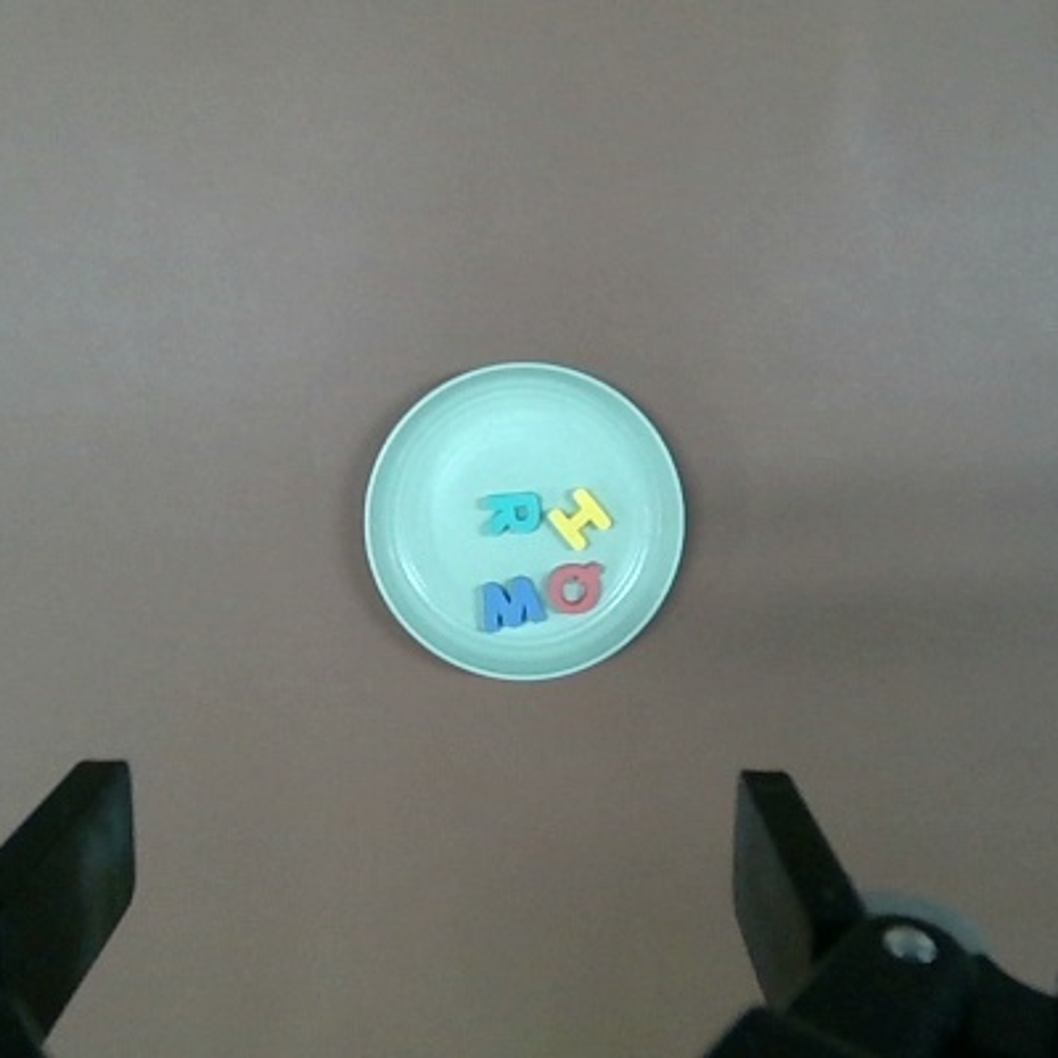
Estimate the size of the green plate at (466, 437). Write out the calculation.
Actual span ≈ 20.2 cm
Edge pixels: (363, 522), (686, 522)
Apparent span = 686 − 363 = 323 px
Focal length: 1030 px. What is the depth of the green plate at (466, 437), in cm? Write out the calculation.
Depth = focal length × actual span ÷ apparent span = 1030 × 20.2 ÷ 323 = 64.4 cm
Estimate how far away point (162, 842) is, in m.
0.668
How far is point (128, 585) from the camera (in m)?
0.659
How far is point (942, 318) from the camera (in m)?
0.669
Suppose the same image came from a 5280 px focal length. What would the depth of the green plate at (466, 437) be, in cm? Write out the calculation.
Depth = focal length × actual span ÷ apparent span = 5280 × 20.2 ÷ 323 = 330.2 cm
